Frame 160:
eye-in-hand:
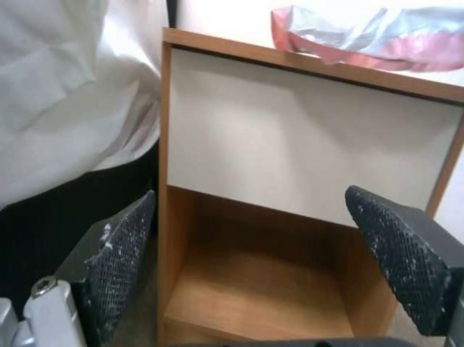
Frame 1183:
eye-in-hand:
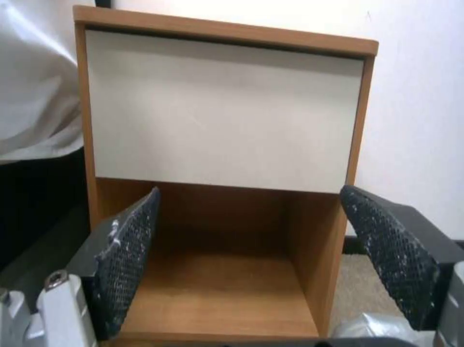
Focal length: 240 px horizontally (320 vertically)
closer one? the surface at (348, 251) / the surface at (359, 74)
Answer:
surface at (359, 74)
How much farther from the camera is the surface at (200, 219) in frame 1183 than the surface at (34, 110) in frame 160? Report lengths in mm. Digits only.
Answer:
537
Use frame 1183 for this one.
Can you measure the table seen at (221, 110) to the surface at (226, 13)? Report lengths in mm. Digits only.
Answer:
349
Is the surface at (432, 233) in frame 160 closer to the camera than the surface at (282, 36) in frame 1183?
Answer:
yes
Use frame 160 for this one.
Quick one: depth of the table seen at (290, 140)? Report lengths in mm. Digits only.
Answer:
319
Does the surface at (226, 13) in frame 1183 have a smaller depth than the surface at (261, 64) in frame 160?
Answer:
no
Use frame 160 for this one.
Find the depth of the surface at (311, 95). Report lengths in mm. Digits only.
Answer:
299
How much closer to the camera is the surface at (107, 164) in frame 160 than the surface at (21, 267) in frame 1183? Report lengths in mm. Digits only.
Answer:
56
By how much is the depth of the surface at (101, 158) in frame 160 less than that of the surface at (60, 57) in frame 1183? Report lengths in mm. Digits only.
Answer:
55
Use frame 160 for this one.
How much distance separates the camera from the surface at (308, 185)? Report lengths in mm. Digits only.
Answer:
336
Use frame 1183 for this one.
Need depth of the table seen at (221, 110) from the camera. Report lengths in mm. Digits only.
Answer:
325
